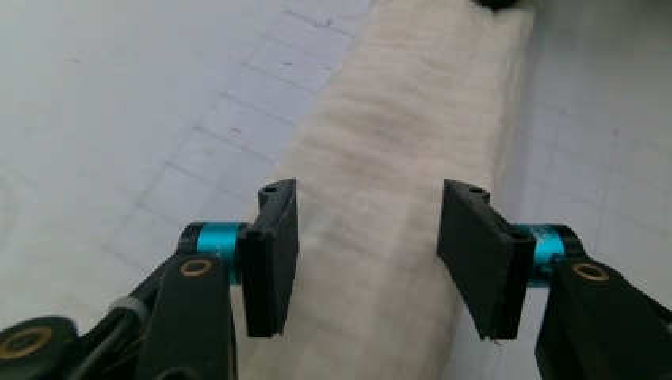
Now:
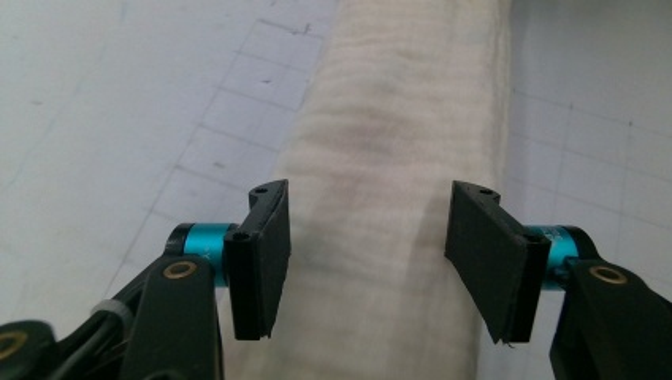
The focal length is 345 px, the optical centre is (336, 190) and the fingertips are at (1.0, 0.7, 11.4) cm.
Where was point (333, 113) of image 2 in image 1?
[355, 99]
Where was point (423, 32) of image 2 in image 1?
[448, 46]
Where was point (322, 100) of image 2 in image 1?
[347, 86]
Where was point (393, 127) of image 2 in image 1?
[408, 121]
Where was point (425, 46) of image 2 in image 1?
[448, 58]
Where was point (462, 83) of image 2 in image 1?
[476, 92]
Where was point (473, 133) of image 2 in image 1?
[480, 137]
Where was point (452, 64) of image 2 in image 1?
[470, 77]
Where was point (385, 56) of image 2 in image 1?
[411, 60]
